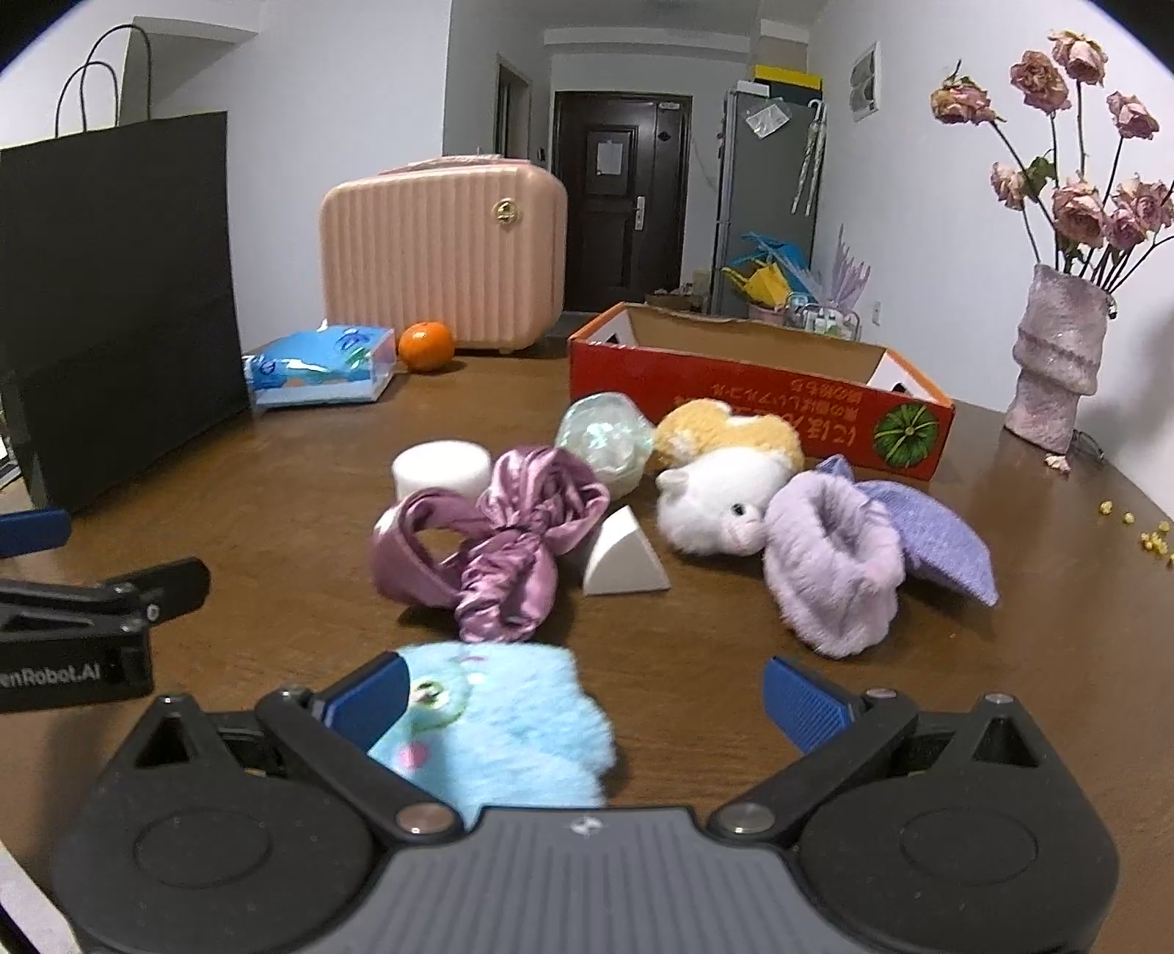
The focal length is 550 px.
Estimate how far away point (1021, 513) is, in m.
0.377
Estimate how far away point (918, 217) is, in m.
1.305
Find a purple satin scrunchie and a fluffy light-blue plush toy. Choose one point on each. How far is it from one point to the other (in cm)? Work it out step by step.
Purple satin scrunchie: pixel (544, 501), depth ≈ 26.6 cm
Fluffy light-blue plush toy: pixel (499, 723), depth ≈ 16.0 cm
Gap across the image ≈ 7.4 cm
Depth gap = 26.6 - 16.0 = 10.6 cm
Total distance = √(gap across the image² + depth gap²) = √(7.4² + 10.6²) = 12.9 cm
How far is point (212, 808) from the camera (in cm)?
4.8
